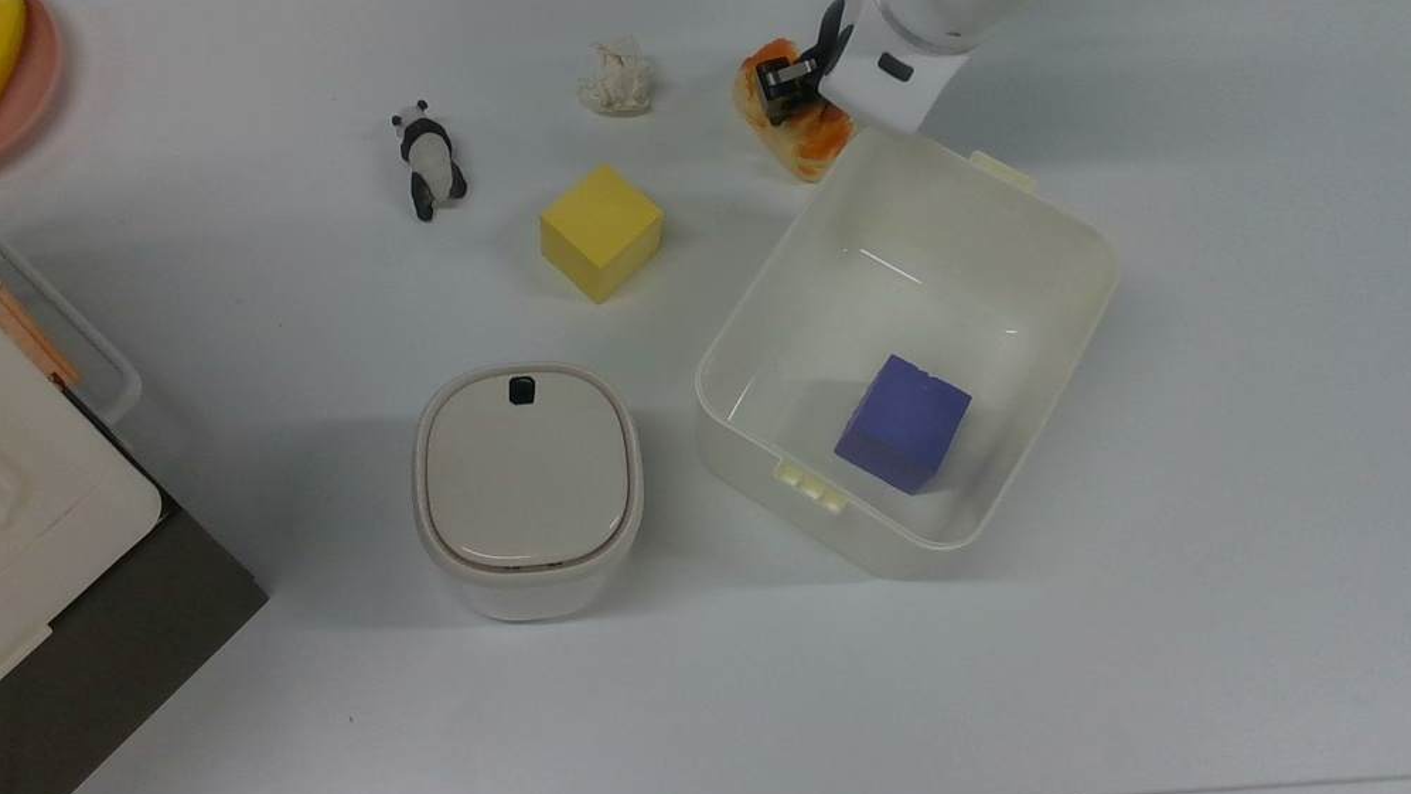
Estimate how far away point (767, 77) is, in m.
0.86
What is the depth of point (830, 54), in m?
0.83
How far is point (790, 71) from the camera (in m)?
0.86
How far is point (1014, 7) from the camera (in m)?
0.69
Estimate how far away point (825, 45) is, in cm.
83.1
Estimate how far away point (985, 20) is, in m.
0.72
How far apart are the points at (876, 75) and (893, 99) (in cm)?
1.8
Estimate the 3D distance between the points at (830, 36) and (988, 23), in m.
0.12
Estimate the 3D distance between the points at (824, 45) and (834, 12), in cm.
2.5
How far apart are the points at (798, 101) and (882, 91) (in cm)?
16.1
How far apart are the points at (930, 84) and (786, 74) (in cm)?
12.9
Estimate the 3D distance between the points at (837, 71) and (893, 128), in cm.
4.9
